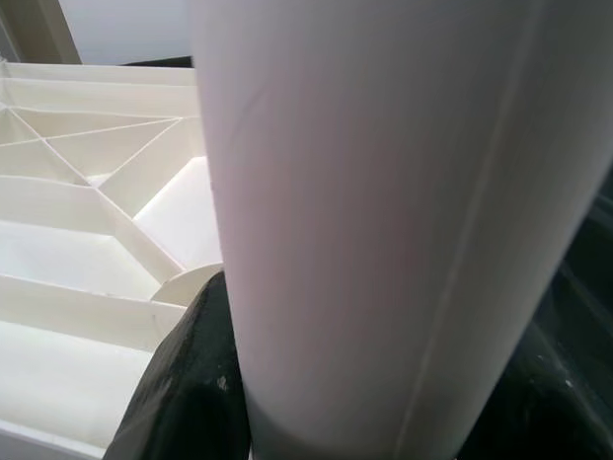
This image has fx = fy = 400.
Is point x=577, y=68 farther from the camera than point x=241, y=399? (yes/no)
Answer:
No.
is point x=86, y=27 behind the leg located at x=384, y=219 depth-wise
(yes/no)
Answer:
Yes.
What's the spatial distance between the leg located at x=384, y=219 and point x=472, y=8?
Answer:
21 millimetres.
